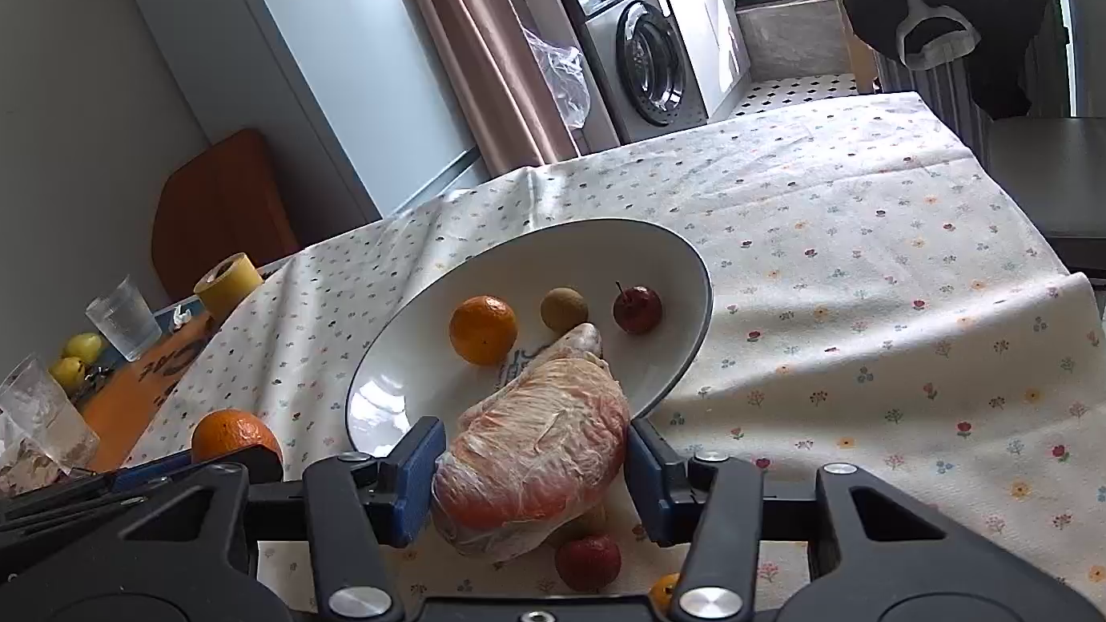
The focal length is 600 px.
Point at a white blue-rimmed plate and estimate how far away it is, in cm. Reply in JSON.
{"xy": [410, 374], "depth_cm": 34.8}
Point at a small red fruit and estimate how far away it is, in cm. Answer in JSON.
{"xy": [589, 563], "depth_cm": 19.7}
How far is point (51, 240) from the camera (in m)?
1.015
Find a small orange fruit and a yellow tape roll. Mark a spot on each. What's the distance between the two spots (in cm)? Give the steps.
Small orange fruit: pixel (481, 327), depth: about 33.0 cm
Yellow tape roll: pixel (232, 280), depth: about 61.8 cm
Difference across the image: about 31.7 cm
Depth difference = 61.8 - 33.0 = 28.8 cm
Distance = sqrt(difference across the image^2 + depth difference^2) = sqrt(31.7^2 + 28.8^2) = 42.8 cm
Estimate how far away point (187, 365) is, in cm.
57.3
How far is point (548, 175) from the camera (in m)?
0.563
